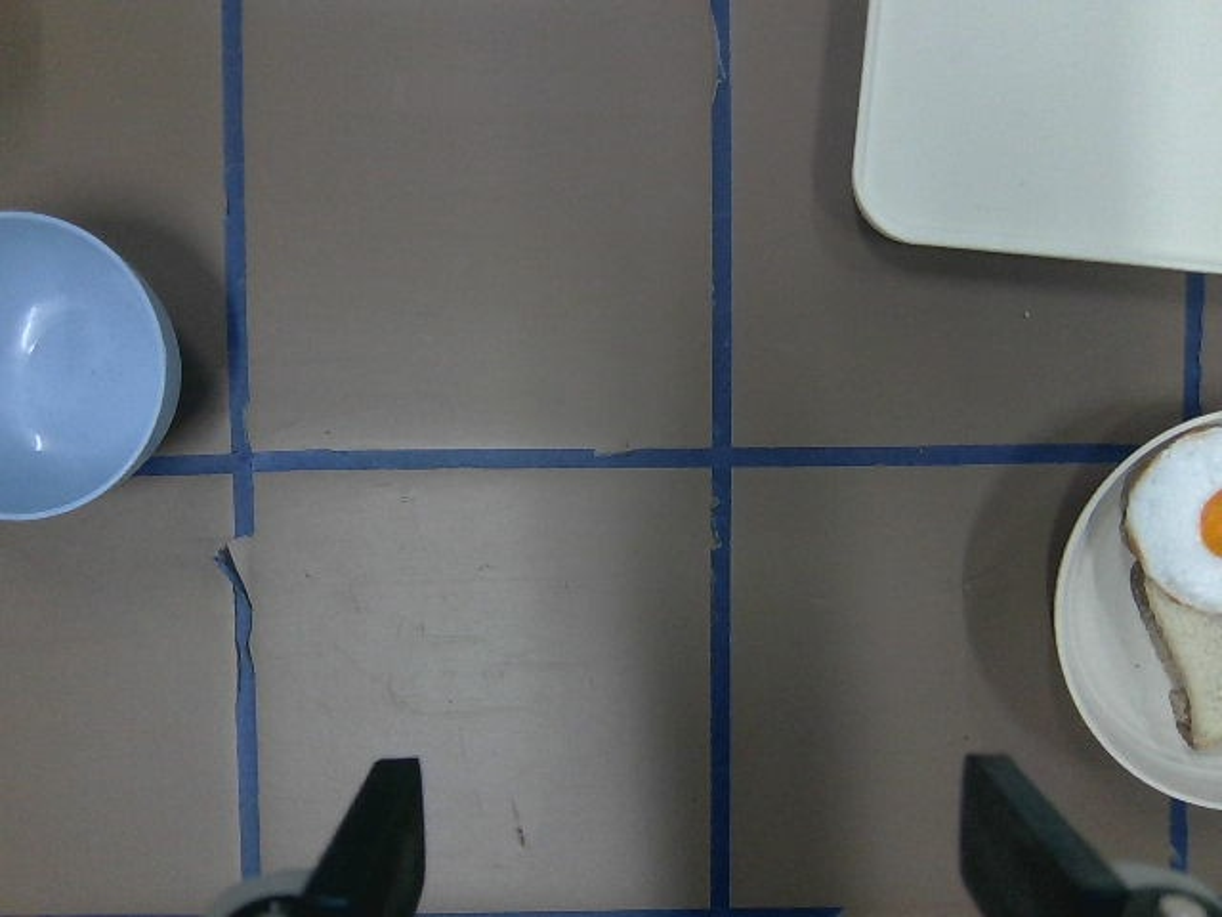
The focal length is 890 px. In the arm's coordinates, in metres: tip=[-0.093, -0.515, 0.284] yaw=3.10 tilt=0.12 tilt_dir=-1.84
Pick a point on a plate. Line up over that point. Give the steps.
Plate: at (1117, 682)
Where the gripper would land: (631, 575)
Offset right in the picture ≈ 0.246 m
Offset up in the picture ≈ -0.060 m
Picture right, in the arm's axes = (cos(yaw), sin(yaw)) = (cos(3.10), sin(3.10)) = (-0.999, 0.042)
Picture up, in the arm's axes = (-sin(yaw), cos(yaw)) = (-0.042, -0.999)
Move = offset right · picture right + offset up · picture up = 0.246 · (-0.999, 0.042) + (-0.060) · (-0.042, -0.999) = (-0.243, 0.070) m
Target = tip + move = (-0.093, -0.515) + (-0.243, 0.070) = (-0.336, -0.445) m
Distance to move = √((-0.243)² + 0.070²) = 0.253 m
Lined up before the move (within 0.02 m)? 0.253 ≥ 0.02, so no
